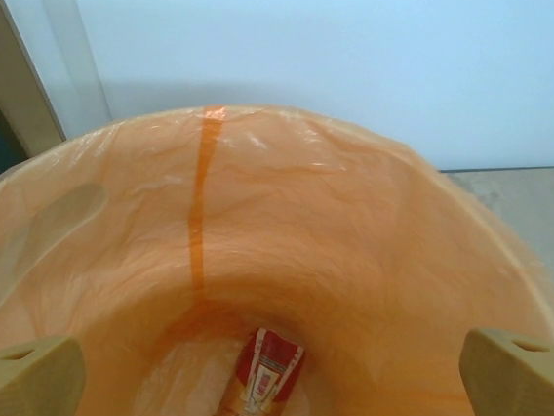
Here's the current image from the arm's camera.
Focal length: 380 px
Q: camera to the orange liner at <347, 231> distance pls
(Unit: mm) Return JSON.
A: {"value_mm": 263}
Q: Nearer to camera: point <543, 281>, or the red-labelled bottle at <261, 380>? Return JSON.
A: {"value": "point <543, 281>"}
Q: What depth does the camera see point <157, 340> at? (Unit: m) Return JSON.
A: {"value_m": 0.388}
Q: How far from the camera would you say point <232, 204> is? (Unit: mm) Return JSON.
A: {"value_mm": 270}
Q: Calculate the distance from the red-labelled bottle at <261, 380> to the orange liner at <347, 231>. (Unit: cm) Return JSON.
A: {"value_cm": 17.5}
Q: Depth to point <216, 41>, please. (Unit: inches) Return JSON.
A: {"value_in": 15.9}
